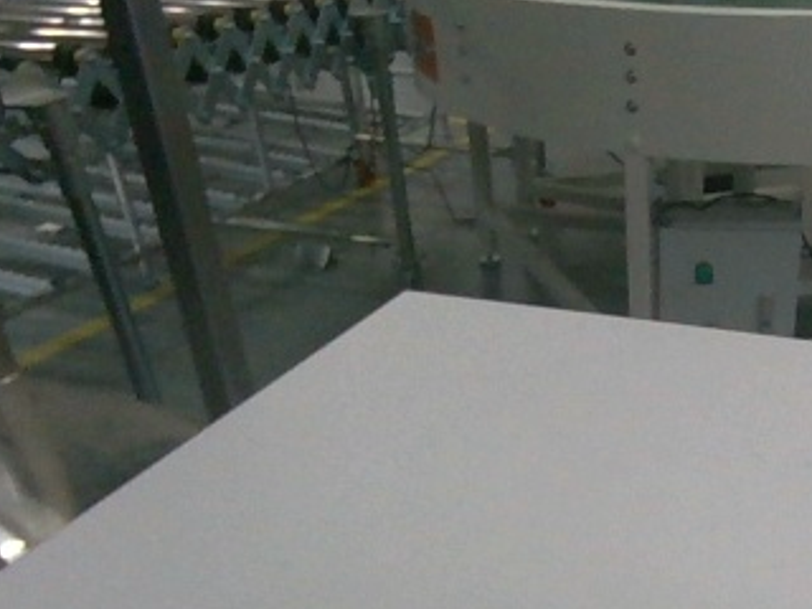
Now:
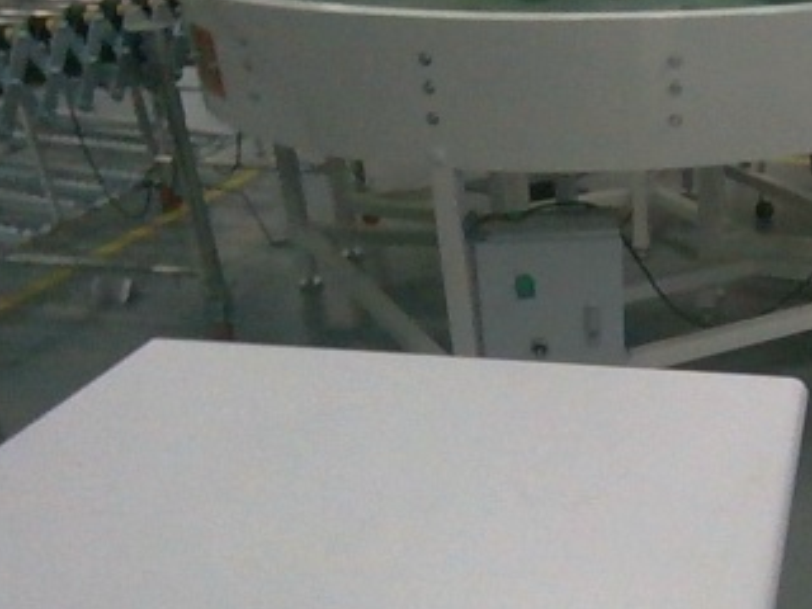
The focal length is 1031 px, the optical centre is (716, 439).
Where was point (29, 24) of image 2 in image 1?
[270, 7]
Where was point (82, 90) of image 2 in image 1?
[309, 69]
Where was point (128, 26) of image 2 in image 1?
[352, 12]
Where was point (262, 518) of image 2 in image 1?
[515, 453]
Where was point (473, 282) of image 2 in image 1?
[655, 266]
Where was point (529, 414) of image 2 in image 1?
[751, 380]
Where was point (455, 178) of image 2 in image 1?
[647, 165]
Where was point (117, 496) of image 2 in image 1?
[386, 423]
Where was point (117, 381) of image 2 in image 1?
[377, 325]
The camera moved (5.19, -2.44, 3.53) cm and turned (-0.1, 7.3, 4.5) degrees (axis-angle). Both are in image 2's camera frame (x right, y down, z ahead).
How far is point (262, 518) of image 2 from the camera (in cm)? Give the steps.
In image 1: (515, 453)
Lens distortion: small
Without the rotation = (515, 453) rotated by (0.1, -7.3, -4.5) degrees = (376, 473)
Disparity in x = 376 - 262 = 114 px
Pixels from centre = 376 - 716 = -340 px
Depth = (focal length · move right - pixels from centre · move ahead) / disparity = (1031 · 5.19 - (-340) · 3.53) / 114 = (5350.89 - (-1200.2)) / 114 = 6551.09 / 114 = 57.5 cm
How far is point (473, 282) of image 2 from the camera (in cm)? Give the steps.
In image 1: (655, 266)
Lens distortion: small
Without the rotation = (655, 266) rotated by (0.1, -7.3, -4.5) degrees = (508, 272)
Disparity in x = 508 - 473 = 35 px
Pixels from centre = 508 - 716 = -208 px
Depth = (focal length · move right - pixels from centre · move ahead) / disparity = (1031 · 5.19 - (-208) · 3.53) / 35 = (5350.89 - (-734.24)) / 35 = 6085.13 / 35 = 173.9 cm
